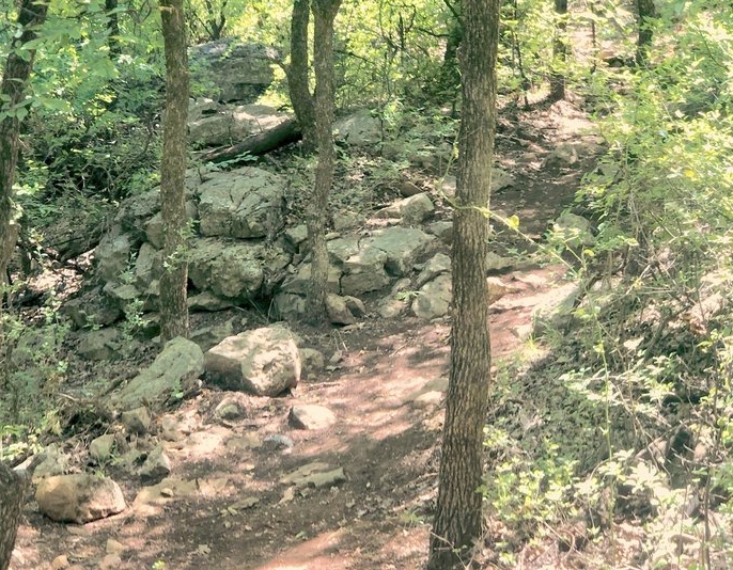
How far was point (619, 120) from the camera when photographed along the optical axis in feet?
22.1

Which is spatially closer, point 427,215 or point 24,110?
point 24,110

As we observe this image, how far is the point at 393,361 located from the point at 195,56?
10.7 m

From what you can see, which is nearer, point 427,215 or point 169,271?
point 169,271

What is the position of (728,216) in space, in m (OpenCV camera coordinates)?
(2.55, -0.49, 5.76)

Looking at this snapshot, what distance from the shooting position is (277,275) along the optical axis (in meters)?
11.8

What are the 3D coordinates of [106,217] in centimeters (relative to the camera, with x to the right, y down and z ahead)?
(-435, -113, 1363)

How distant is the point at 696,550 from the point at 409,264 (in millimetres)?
7853

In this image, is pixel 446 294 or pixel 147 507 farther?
pixel 446 294

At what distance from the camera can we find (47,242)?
13996 mm

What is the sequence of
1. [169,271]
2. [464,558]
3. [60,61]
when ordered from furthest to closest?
[169,271] > [60,61] > [464,558]

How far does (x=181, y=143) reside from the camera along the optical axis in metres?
10.1

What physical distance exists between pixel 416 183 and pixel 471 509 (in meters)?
8.60

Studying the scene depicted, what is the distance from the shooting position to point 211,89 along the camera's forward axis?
15.1m

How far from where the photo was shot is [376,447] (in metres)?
7.91

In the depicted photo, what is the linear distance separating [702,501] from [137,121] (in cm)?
1238

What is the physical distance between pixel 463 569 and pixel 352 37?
1267cm

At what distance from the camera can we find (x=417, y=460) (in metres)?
7.29

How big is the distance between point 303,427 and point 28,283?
669 centimetres

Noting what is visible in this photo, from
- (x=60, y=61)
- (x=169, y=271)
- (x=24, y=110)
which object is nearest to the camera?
(x=24, y=110)

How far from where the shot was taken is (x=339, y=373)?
32.6 ft

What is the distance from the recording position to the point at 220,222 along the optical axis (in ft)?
40.4

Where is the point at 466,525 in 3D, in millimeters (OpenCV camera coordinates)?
(651, 1569, 5302)
